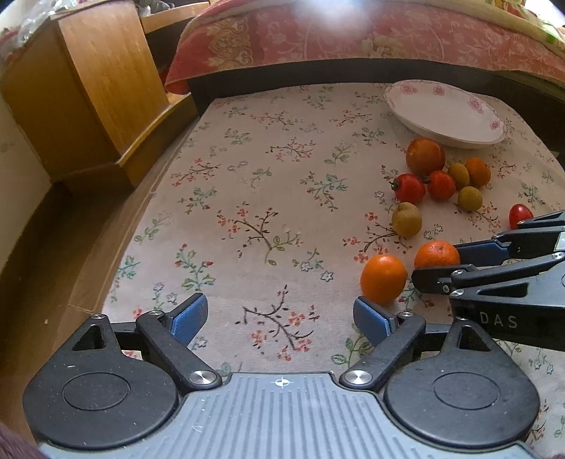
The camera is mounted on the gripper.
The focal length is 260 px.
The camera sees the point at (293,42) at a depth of 35.9 centimetres.
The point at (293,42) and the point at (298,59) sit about 3.3 centimetres from each other.
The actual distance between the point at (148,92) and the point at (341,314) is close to 92.8 centimetres.
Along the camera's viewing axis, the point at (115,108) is 60.0 centimetres out.
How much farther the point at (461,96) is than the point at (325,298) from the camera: 11.4 centimetres.
